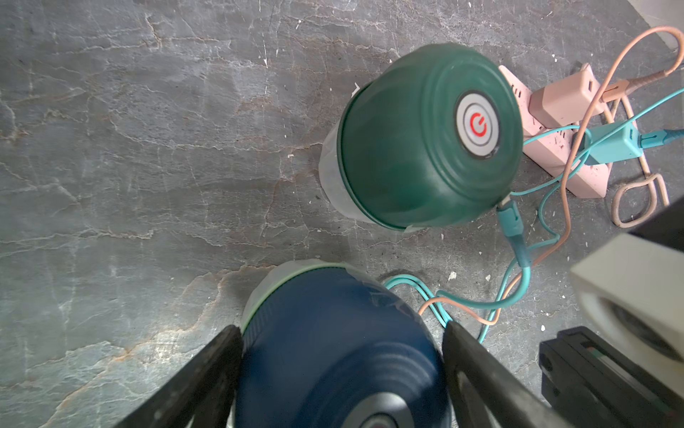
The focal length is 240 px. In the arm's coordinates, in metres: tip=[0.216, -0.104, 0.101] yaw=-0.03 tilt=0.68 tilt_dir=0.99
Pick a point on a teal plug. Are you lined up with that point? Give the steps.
Teal plug: pixel (618, 147)
Going straight down, the gripper lands at: (341, 339)
Gap right in the image: about 0.332 m
Gap up in the image: about 0.122 m
Image right, in the arm's axes = (cos(yaw), sin(yaw)) = (cos(-0.03), sin(-0.03)) = (1.000, -0.030)
Image up, in the arm's axes = (-sin(yaw), cos(yaw)) = (0.030, 1.000)
Move = gap right * image right + gap up * image up = 0.332 * (1.000, -0.030) + 0.122 * (0.030, 1.000) = (0.336, 0.112) m
New position = tip + move = (0.216, -0.104) + (0.336, 0.112) = (0.552, 0.008) m
Length of the move = sqrt(0.336^2 + 0.112^2) = 0.354 m
Lined up (within 0.02 m)? 0.354 >= 0.02, so no
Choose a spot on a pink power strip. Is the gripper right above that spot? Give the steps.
Pink power strip: pixel (547, 150)
Going straight down, the gripper lands at: (341, 339)
Gap right in the image: about 0.281 m
Gap up in the image: about 0.124 m
Image right, in the arm's axes = (cos(yaw), sin(yaw)) = (cos(-0.03), sin(-0.03)) = (1.000, -0.030)
Image up, in the arm's axes = (-sin(yaw), cos(yaw)) = (0.030, 1.000)
Move = gap right * image right + gap up * image up = 0.281 * (1.000, -0.030) + 0.124 * (0.030, 1.000) = (0.285, 0.116) m
New position = tip + move = (0.216, -0.104) + (0.285, 0.116) = (0.501, 0.012) m
Length of the move = sqrt(0.285^2 + 0.116^2) = 0.308 m
Lined up (within 0.02 m)? 0.308 >= 0.02, so no
